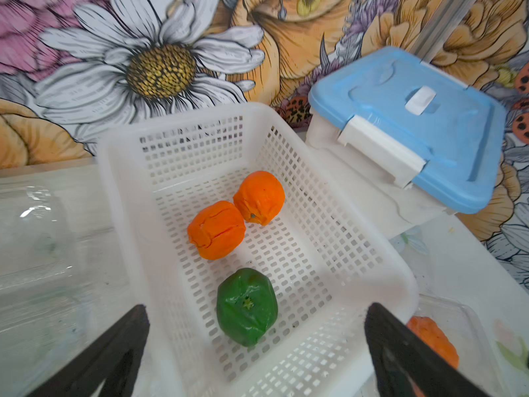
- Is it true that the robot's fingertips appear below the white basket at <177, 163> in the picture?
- Yes.
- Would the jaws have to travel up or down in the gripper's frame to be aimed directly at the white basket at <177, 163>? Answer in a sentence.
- To aim directly at the white basket at <177, 163>, the end effector must shift, in its own frame, down.
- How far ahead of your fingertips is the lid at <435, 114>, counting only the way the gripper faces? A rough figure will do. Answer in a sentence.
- The lid at <435, 114> lies ahead of the gripper tips, along the gripper axis, by 278 millimeters.
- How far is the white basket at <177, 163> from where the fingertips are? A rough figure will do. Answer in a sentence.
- Distance from the claw tips to the white basket at <177, 163> is estimated at 303 millimeters.
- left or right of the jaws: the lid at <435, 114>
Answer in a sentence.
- For alignment with the lid at <435, 114>, the direction of travel is right.
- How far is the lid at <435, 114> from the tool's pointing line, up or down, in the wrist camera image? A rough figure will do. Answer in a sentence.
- In the tool frame, the up-or-down offset from the tool line to the lid at <435, 114> is 35 millimeters up.
